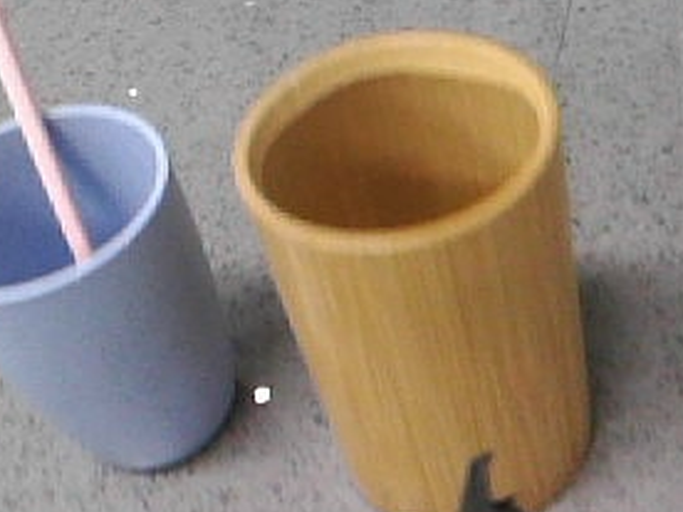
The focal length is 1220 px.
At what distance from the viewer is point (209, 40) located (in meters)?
0.576

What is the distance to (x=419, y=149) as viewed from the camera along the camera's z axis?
13.42 inches

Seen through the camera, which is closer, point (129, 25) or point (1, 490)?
point (1, 490)

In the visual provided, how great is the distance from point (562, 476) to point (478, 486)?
0.249 m

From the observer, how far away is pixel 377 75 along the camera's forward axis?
0.326 meters

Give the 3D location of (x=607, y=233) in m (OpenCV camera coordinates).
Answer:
(0.096, -0.008, 0.436)

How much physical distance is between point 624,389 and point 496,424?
0.271ft

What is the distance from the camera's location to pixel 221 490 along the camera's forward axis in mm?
396

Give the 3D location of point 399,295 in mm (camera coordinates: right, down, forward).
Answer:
(13, 9, 281)

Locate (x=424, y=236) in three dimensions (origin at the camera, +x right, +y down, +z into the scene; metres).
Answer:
(0.018, -0.004, 0.271)

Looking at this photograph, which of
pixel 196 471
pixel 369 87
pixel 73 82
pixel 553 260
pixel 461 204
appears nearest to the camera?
pixel 553 260

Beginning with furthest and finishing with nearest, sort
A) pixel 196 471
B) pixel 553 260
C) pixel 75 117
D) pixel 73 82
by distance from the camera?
pixel 73 82 > pixel 196 471 > pixel 75 117 > pixel 553 260

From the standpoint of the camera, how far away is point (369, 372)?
12.15 inches

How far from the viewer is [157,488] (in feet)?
1.322

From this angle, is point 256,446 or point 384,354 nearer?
point 384,354

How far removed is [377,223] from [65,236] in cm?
10.5

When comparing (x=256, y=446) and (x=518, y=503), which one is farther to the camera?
(x=256, y=446)

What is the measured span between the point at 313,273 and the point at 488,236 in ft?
0.142

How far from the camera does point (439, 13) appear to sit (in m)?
0.551

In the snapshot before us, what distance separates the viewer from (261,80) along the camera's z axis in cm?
54.6

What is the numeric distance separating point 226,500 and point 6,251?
10.4cm

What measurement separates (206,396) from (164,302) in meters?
0.051

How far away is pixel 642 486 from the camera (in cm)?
36.2
